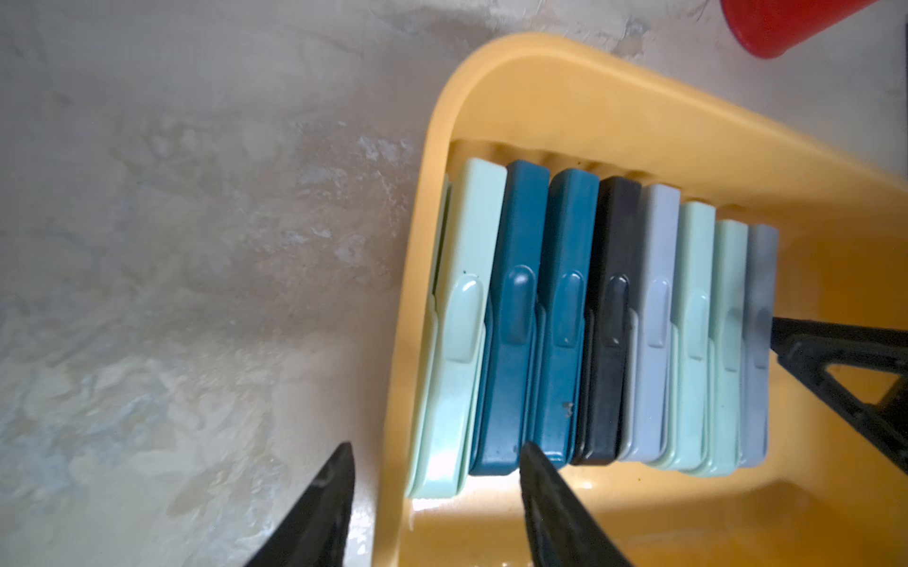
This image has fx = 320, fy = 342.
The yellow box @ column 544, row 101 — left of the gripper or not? no
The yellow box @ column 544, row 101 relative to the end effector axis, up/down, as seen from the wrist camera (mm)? up by 89 millimeters
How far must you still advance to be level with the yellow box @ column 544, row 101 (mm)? 85 millimeters
